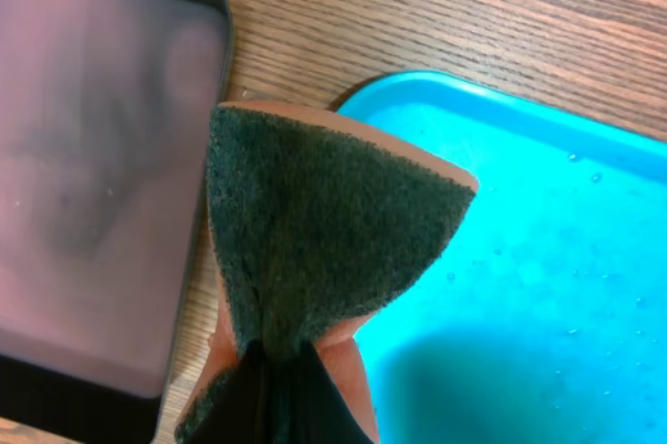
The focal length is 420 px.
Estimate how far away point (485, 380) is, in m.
0.249
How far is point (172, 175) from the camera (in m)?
0.242
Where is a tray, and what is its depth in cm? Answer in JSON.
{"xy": [523, 352], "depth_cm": 24.2}
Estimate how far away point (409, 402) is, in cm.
26.1
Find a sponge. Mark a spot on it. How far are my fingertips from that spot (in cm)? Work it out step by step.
Where the fingertips would meet: at (274, 361), depth ≈ 9.5 cm
Sponge: at (337, 205), depth ≈ 8.8 cm
Ahead = object depth - fingertip depth = 8.8 - 9.5 = -0.7 cm
Right of the fingertips ≈ 1.3 cm
Down from the fingertips ≈ -3.5 cm
Straight-line distance = √(ahead² + right² + down²) = √((-0.7)² + 1.3² + (-3.5)²) = 3.8 cm
